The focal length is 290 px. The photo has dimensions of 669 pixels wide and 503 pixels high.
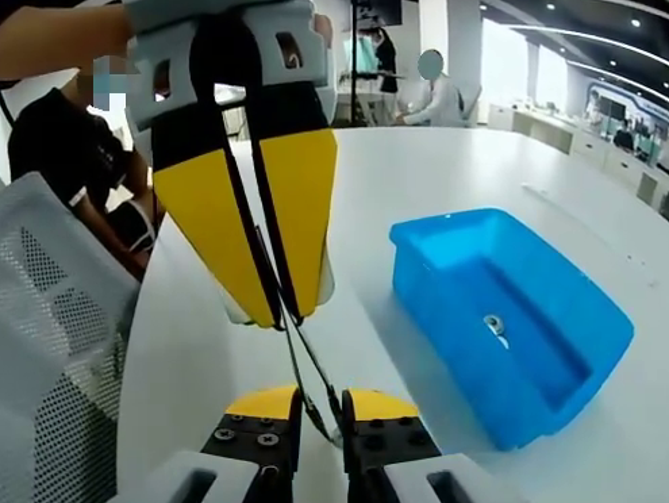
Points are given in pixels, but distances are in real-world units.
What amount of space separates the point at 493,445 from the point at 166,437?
18.5 cm

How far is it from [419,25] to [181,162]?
485.9 cm

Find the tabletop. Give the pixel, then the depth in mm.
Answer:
(457,177), 426 mm

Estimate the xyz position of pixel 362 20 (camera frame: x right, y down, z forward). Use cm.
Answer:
(20.5, -153.0, 143.8)

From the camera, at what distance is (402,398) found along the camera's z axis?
0.146 meters

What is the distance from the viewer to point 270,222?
0.226 ft

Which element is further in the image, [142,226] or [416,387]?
[142,226]

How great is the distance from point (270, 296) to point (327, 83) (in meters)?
0.068

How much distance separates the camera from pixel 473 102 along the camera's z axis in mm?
1962

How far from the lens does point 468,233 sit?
0.735ft

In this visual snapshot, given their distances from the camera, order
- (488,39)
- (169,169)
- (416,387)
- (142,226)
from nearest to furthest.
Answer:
(169,169), (416,387), (142,226), (488,39)

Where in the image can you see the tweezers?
[315,358]

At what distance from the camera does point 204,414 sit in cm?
13.4

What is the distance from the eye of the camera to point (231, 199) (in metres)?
0.065

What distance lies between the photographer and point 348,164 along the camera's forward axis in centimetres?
47.3

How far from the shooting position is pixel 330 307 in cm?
20.8

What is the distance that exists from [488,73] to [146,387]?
5.041 meters

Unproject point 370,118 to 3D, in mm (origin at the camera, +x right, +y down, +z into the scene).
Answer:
(308, -1102, 2179)

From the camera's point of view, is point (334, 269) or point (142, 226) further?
point (142, 226)
